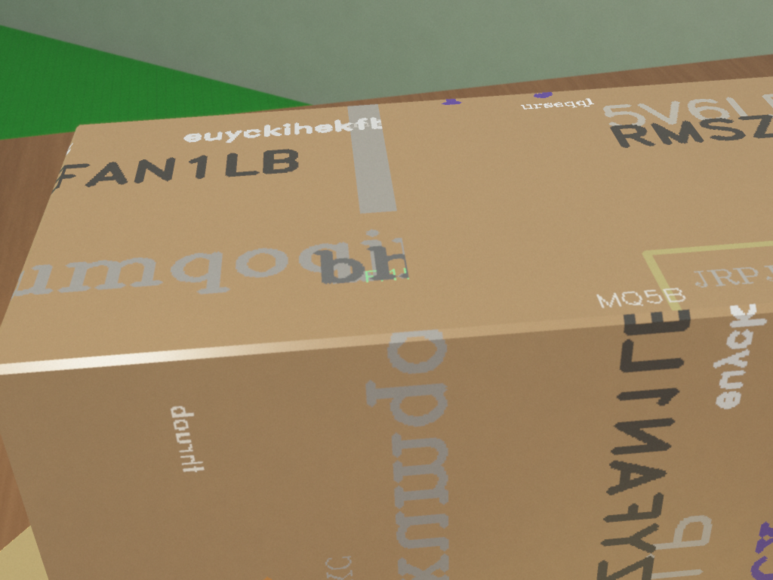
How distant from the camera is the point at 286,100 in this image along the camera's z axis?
102.97 inches

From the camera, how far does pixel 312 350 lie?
0.116 metres

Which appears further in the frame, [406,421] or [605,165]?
[605,165]

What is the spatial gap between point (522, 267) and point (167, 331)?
0.043 metres

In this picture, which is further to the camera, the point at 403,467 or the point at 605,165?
the point at 605,165

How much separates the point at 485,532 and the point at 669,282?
0.040 m

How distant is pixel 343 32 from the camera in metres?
2.422

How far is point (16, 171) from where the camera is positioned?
473 mm

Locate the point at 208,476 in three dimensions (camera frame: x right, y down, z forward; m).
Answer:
(-0.021, 0.022, 0.125)

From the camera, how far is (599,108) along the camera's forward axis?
16.3 cm

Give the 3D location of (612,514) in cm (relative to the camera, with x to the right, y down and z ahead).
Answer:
(2.9, 2.9, 13.4)

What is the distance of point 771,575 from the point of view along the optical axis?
144 mm

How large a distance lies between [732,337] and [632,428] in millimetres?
16

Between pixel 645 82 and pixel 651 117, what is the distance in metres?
0.387

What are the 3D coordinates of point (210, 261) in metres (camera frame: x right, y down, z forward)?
(-0.022, -0.004, 0.130)

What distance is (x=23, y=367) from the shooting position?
4.51 inches

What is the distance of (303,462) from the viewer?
12.5cm

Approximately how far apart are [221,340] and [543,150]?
0.196ft

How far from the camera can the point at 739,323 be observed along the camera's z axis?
4.67 inches

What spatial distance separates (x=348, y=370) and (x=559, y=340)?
24 mm
